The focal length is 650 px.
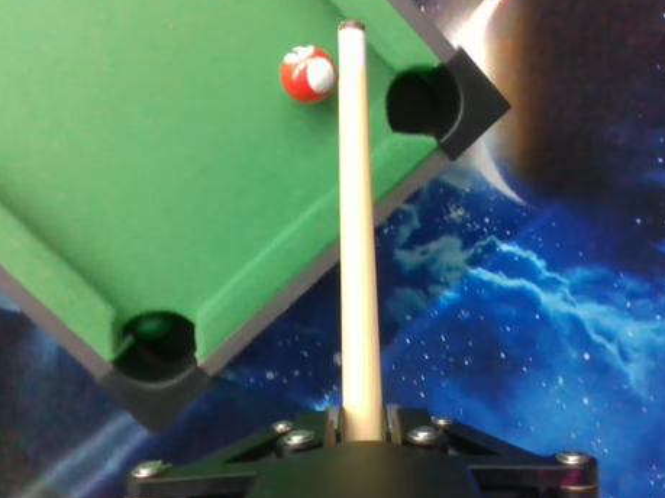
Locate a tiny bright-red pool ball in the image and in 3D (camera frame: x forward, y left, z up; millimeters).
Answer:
(307, 73), at (291, 11, 78)

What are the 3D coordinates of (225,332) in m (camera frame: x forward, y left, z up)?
(0.315, 0.051, -0.039)

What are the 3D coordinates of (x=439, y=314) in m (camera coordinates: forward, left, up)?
(0.390, -0.064, -0.040)

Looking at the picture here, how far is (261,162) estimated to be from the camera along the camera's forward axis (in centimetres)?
31.7

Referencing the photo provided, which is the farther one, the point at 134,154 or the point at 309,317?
the point at 309,317

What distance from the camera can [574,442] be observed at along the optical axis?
406 millimetres

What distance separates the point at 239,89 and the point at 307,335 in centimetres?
15.0

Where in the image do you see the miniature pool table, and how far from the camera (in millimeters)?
(123, 172), 315 millimeters

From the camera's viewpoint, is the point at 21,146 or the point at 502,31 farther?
the point at 502,31

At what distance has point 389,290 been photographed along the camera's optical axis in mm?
387

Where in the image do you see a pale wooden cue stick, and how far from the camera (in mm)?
(357,232), 181 mm

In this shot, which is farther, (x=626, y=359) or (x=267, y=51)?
(x=626, y=359)

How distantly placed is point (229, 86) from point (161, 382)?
0.472 ft

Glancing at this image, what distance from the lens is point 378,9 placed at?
29.5 centimetres

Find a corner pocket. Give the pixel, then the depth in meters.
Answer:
(416, 102), 0.328 meters

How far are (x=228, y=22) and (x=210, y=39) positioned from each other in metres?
0.011

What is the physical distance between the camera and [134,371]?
321 millimetres

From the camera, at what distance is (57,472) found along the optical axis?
38.9 cm

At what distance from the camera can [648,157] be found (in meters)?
0.383

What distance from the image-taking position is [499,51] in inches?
14.58

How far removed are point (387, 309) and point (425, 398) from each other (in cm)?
6.1
